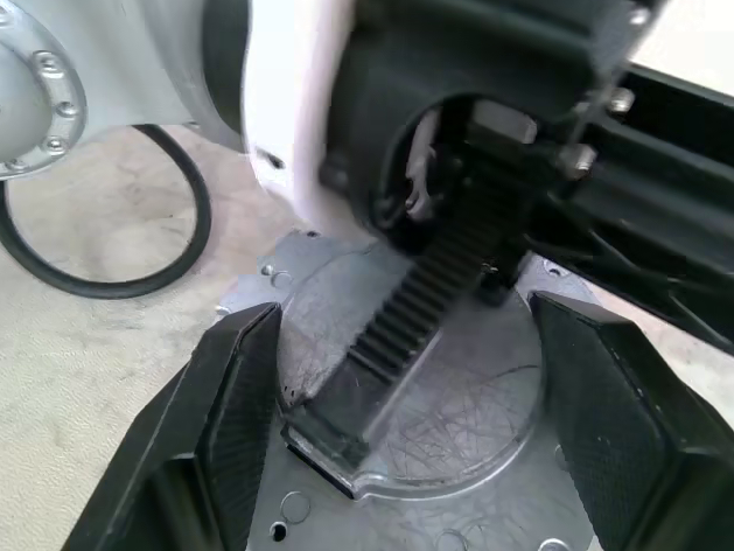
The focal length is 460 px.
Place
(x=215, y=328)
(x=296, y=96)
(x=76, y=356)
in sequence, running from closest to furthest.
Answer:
1. (x=296, y=96)
2. (x=215, y=328)
3. (x=76, y=356)

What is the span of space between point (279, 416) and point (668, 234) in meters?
0.07

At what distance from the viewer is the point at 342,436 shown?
0.08 meters

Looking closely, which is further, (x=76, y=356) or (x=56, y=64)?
(x=76, y=356)

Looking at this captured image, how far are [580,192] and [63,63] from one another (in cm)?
9.7

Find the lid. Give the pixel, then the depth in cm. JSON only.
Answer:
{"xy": [414, 404], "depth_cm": 9.5}

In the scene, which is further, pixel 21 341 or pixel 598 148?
pixel 21 341

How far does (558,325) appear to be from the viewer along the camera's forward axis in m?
0.09

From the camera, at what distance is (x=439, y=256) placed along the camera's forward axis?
0.08 m

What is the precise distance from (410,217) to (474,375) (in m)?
0.04

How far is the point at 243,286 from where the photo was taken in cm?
11.4

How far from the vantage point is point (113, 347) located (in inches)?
5.76

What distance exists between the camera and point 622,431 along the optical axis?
6.5 cm

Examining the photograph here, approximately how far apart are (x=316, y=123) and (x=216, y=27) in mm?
29

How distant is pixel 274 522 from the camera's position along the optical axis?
0.08 metres

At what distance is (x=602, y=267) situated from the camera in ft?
0.24

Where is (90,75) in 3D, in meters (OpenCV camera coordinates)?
(-0.056, -0.041, 0.091)

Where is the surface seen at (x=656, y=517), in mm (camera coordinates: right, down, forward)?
(38, 32, 61)
